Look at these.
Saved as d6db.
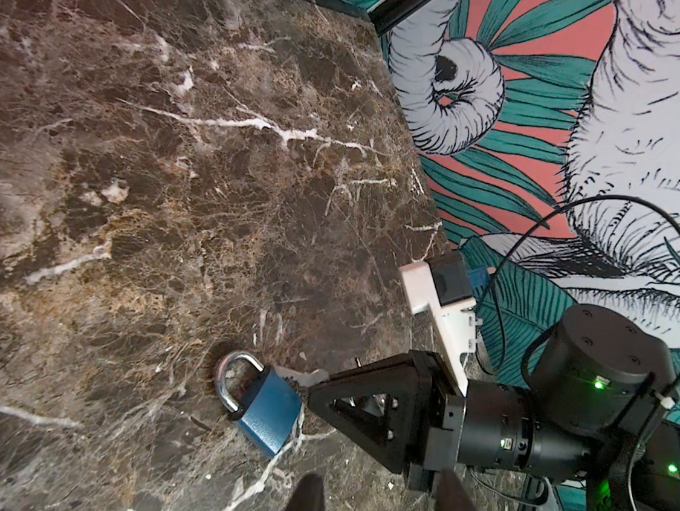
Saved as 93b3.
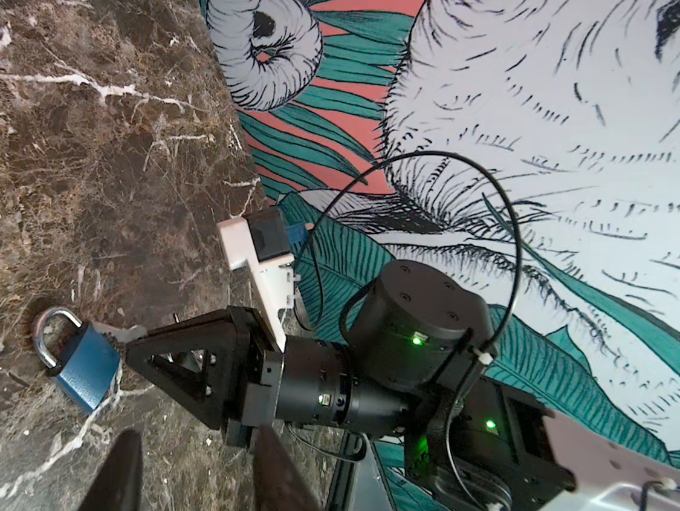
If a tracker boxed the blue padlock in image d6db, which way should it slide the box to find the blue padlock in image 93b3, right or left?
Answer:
Left.
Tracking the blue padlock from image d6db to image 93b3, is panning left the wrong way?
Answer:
No.
